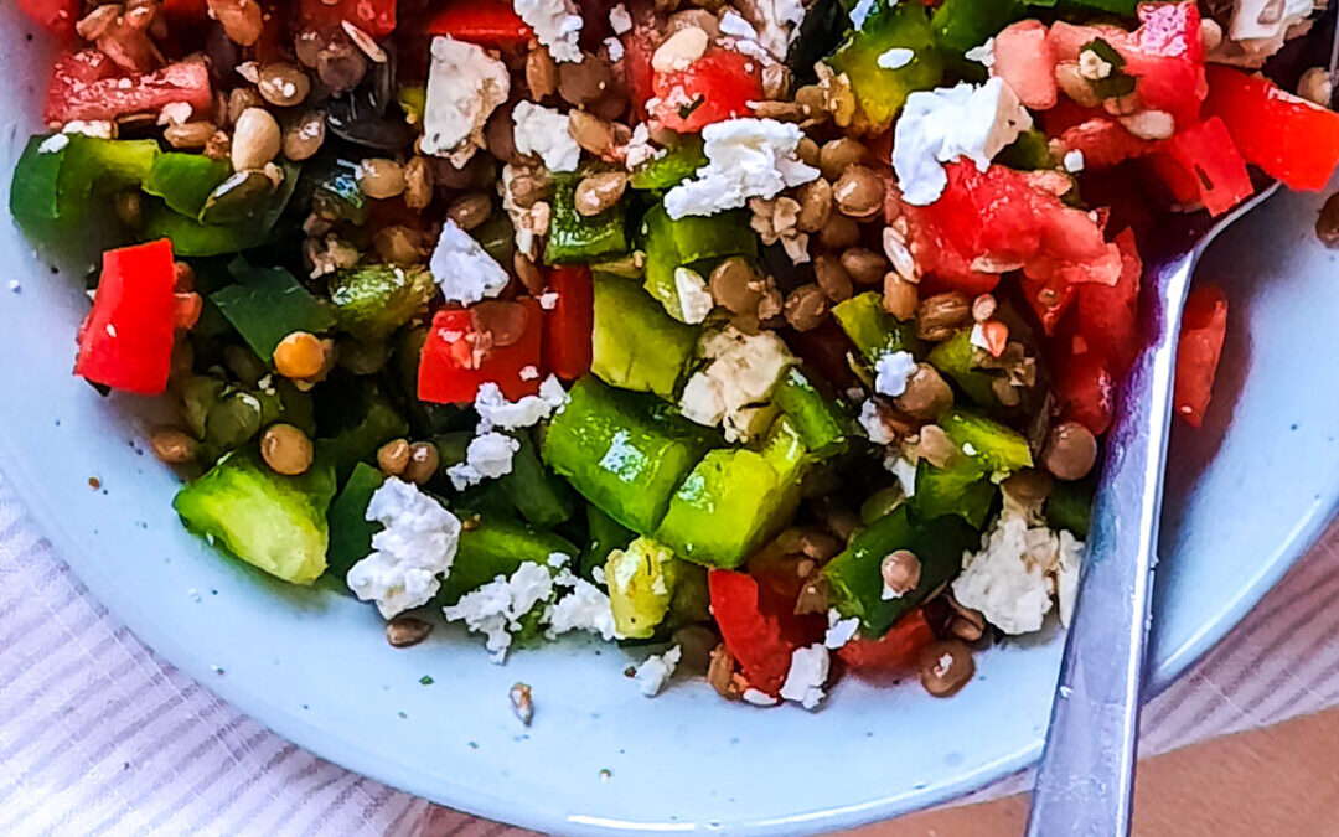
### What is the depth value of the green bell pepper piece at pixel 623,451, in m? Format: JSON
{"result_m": 0.280}

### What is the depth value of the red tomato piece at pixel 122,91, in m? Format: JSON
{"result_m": 0.279}

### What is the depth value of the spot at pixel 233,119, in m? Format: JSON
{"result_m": 0.282}

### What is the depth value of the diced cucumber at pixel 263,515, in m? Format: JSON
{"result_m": 0.278}

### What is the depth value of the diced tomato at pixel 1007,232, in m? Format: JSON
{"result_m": 0.261}

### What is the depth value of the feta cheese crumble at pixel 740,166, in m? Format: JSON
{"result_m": 0.268}

